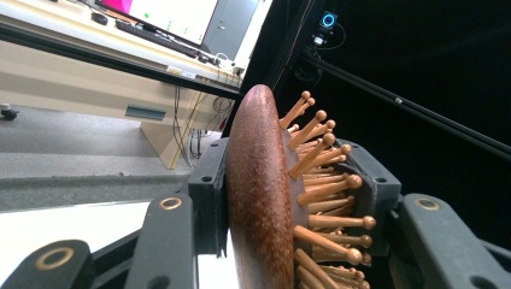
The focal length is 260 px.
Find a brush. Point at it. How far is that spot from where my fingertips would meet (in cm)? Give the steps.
Where the fingertips would meet: pixel (279, 159), depth ≈ 11.2 cm
Brush: pixel (265, 204), depth ≈ 6.9 cm
Ahead = object depth - fingertip depth = 6.9 - 11.2 = -4.3 cm
Right of the fingertips ≈ -0.8 cm
Down from the fingertips ≈ 0.9 cm
Total distance = √(ahead² + right² + down²) = √((-4.3)² + (-0.8)² + 0.9²) = 4.5 cm
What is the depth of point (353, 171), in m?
0.09
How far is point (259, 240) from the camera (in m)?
0.07
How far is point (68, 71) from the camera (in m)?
1.14
